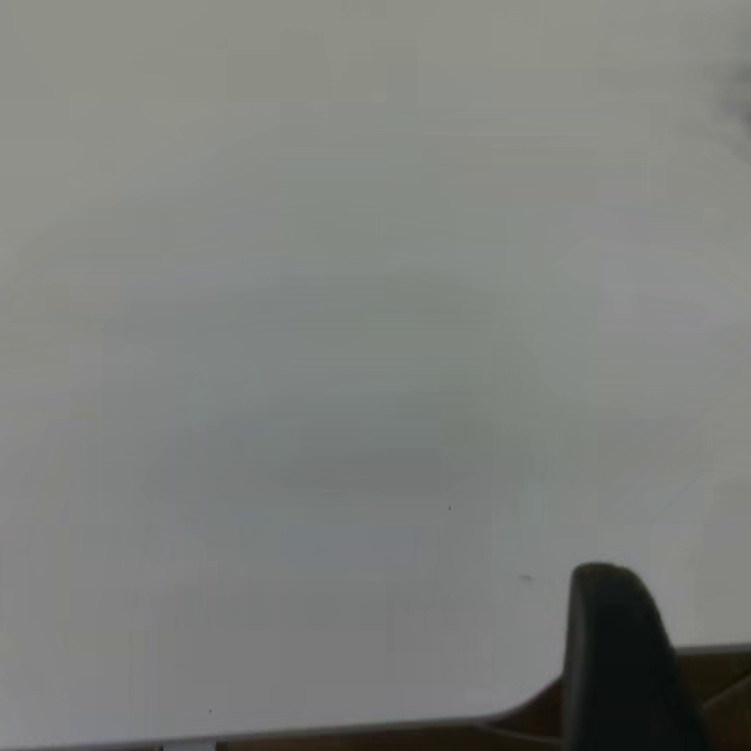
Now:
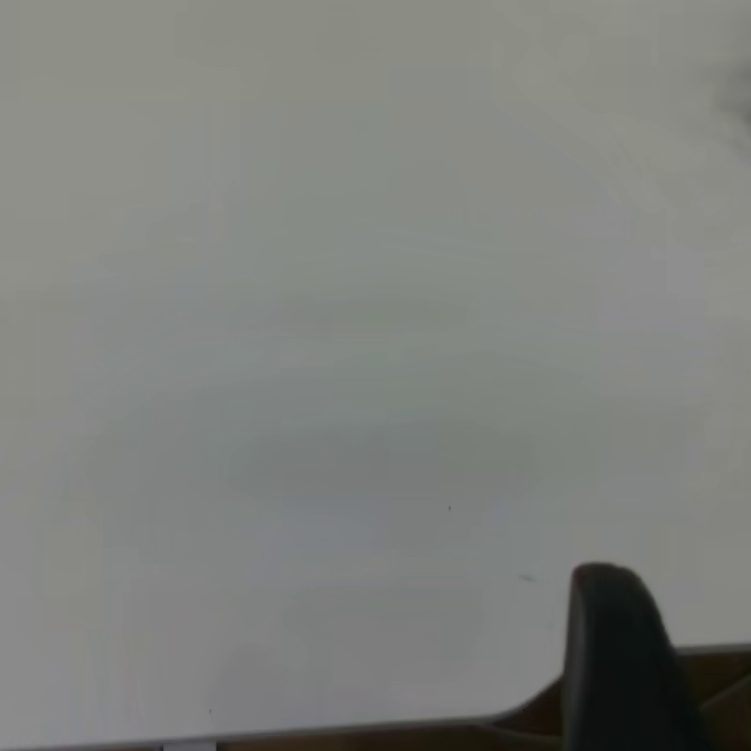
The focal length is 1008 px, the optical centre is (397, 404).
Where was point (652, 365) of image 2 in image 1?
[652, 365]
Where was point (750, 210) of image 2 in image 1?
[749, 210]
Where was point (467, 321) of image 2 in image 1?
[467, 321]
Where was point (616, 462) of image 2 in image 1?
[615, 463]
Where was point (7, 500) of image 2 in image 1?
[5, 500]
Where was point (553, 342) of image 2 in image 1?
[552, 342]
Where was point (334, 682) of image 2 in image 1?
[332, 682]
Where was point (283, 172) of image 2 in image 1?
[282, 172]
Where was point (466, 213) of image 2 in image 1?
[465, 213]
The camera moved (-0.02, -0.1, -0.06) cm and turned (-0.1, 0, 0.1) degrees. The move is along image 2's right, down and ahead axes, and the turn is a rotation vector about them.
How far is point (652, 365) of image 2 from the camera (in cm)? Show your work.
In image 1: (652, 365)
Lens distortion: small
Corrected for the turn = (652, 365) rotated by (0.1, 0, -0.1) degrees = (652, 363)
Shift in y = 363 − 365 = -2 px, too small to triangulate
Estimated depth ≈ 48.9 cm
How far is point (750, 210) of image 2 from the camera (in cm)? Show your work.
In image 1: (749, 210)
Lens distortion: small
Corrected for the turn = (749, 210) rotated by (0.1, 0, -0.1) degrees = (749, 208)
Shift in y = 208 − 210 = -2 px, too small to triangulate
Estimated depth ≈ 52.8 cm
